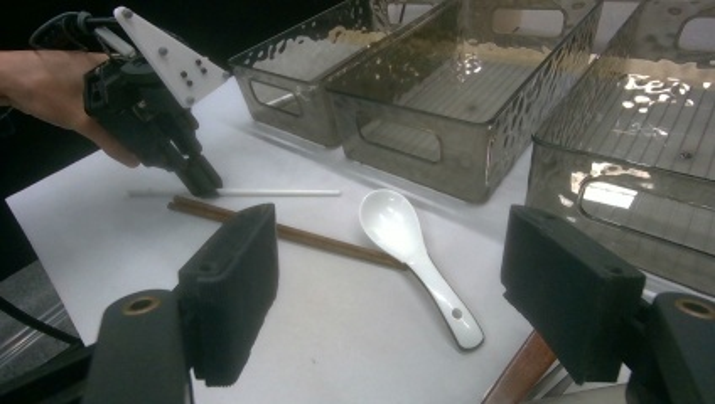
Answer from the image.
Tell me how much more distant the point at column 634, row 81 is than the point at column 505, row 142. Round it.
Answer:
around 4 inches
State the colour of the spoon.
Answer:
The spoon is white.
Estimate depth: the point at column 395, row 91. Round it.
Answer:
around 16 inches
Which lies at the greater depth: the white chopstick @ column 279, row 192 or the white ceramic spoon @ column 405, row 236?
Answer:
the white chopstick
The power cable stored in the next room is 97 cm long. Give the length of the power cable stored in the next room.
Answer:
97 cm
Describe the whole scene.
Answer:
A white spoon, brown chopsticks and a thin white stick lie on a white surface, with translucent grey bins behind them. A hand at the left holds a black gripper device near the white stick. Two dark gripper fingers frame the view in the foreground.
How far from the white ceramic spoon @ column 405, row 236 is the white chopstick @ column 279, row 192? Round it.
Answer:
around 5 inches
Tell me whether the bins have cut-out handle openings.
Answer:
Yes, they do.
